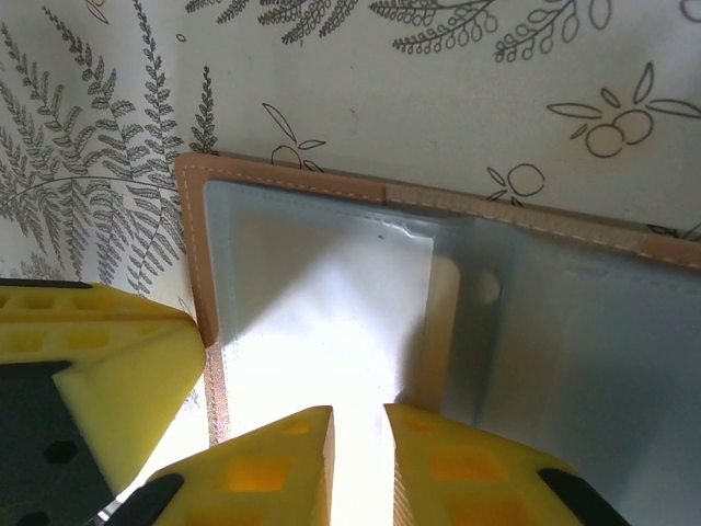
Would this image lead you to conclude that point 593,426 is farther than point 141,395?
No

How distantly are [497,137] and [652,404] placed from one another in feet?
0.17

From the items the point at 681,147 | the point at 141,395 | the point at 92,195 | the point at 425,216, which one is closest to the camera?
the point at 681,147

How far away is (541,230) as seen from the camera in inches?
2.87

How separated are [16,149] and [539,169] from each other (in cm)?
18.9

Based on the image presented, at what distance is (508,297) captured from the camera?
0.257ft

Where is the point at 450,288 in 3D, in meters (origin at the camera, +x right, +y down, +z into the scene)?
(0.019, 0.005, 0.082)

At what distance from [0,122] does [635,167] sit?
0.686ft

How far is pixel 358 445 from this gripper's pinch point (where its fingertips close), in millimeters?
22

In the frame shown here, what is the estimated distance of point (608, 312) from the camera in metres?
0.07

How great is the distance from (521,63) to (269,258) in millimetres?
68

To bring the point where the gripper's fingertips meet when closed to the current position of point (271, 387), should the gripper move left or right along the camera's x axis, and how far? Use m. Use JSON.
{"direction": "left", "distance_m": 0.025}

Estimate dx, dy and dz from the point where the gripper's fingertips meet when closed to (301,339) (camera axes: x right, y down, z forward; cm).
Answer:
(-1.4, -1.6, 1.5)

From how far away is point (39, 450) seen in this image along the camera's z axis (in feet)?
0.29

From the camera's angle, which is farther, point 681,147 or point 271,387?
point 271,387

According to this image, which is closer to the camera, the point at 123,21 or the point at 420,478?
the point at 420,478

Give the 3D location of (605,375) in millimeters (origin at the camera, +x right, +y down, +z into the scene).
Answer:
(44, 20, 74)

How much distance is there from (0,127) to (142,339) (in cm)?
12.6

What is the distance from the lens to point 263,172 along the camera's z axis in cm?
10.0

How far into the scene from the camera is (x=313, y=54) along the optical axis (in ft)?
0.28

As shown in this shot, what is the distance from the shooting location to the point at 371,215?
0.283 feet

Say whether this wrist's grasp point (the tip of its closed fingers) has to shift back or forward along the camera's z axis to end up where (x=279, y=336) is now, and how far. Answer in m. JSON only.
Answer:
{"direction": "forward", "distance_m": 0.020}

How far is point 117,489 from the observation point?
100mm

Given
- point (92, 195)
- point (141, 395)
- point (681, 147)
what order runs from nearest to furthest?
point (681, 147)
point (141, 395)
point (92, 195)

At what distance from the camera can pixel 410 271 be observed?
0.281 feet

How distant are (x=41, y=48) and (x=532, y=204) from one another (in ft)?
0.51

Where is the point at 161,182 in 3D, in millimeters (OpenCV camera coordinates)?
(-56, -23, 124)
